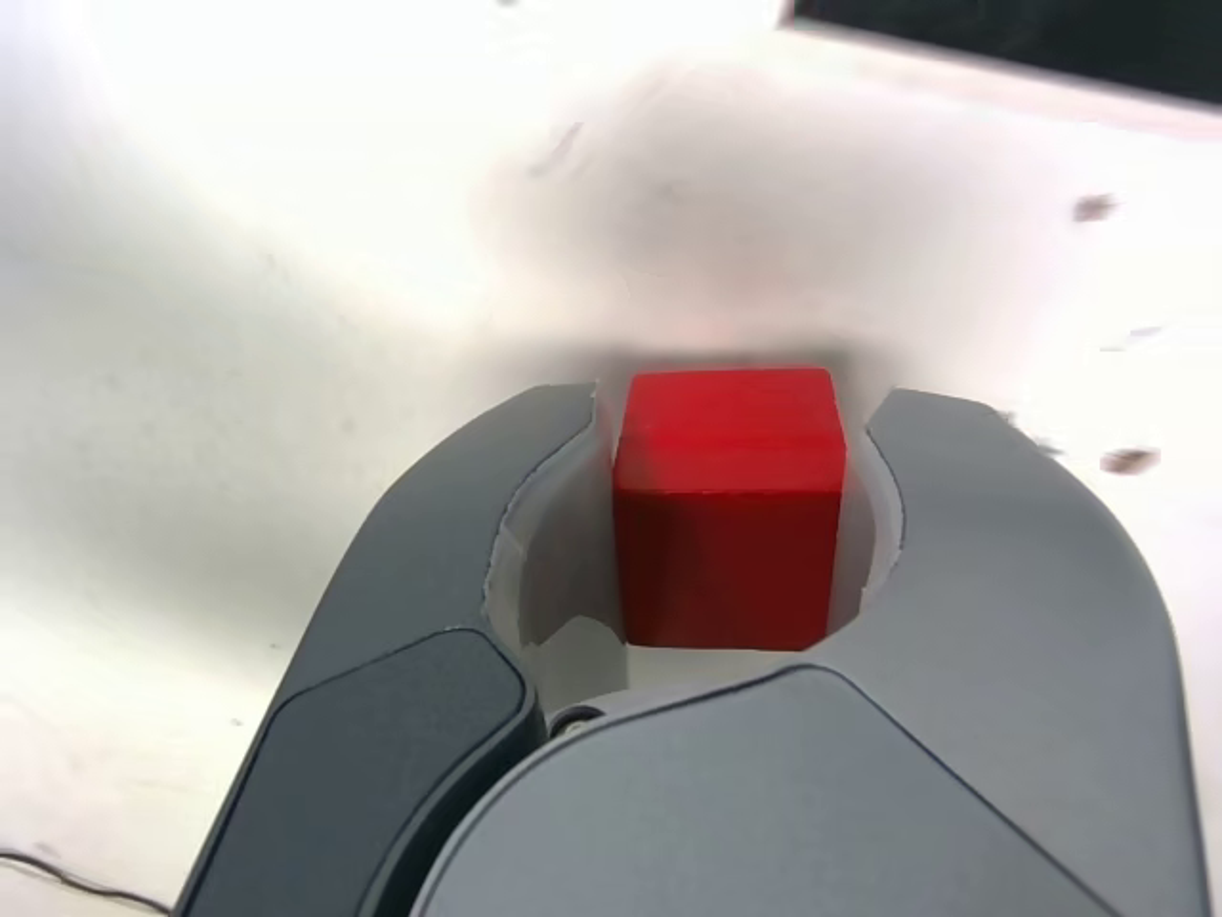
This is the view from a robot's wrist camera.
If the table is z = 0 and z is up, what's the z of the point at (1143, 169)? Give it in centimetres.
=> 0.0
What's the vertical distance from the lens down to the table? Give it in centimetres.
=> 16.5
